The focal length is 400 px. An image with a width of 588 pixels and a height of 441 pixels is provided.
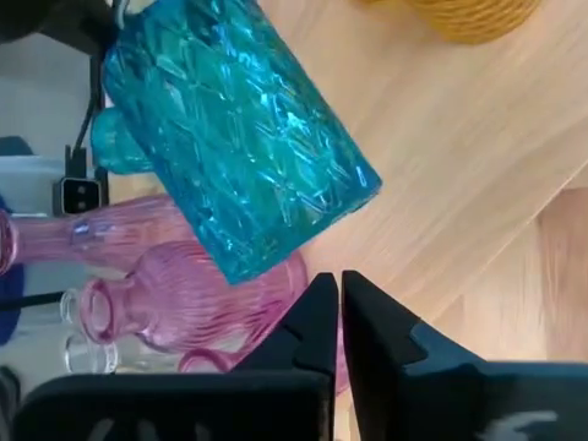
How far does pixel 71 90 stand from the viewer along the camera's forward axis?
2.24m

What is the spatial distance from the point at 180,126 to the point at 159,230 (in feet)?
0.53

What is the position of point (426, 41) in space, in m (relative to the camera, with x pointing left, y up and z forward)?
(-0.075, 0.101, 0.222)

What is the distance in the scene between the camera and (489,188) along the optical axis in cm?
20.4

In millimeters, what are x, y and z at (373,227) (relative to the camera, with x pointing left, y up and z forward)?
(-48, -4, 241)

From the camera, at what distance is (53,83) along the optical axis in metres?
2.37

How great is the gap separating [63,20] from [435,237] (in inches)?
7.56

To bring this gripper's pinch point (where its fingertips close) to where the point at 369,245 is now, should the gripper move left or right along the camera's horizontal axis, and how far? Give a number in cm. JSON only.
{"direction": "right", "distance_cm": 3.4}

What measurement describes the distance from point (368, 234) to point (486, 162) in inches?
3.05

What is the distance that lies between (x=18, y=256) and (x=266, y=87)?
6.75 inches

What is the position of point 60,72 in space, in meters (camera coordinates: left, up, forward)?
(1.365, 0.864, 2.321)

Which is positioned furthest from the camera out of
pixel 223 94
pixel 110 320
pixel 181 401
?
pixel 110 320

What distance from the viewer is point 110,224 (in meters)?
0.25

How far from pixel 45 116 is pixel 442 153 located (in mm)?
2785

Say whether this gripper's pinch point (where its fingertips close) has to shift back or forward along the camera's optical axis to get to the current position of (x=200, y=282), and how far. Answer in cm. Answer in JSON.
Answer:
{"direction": "forward", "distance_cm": 8.9}

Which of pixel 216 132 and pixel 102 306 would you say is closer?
pixel 216 132

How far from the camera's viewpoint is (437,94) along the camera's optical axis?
0.22 metres

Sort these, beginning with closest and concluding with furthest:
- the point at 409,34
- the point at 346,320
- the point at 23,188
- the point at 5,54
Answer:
1. the point at 346,320
2. the point at 409,34
3. the point at 23,188
4. the point at 5,54

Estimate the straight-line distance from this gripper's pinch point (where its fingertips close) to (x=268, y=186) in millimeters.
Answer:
37

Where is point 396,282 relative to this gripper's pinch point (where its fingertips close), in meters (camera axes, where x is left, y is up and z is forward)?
(-0.048, -0.018, 0.123)

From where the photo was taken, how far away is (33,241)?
21.6cm

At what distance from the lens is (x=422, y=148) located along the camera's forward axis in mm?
224

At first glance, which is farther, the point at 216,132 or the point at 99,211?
the point at 99,211

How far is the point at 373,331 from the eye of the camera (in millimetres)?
71

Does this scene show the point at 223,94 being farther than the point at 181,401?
Yes

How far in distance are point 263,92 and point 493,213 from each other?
143mm

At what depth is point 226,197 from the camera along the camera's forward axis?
12.7cm
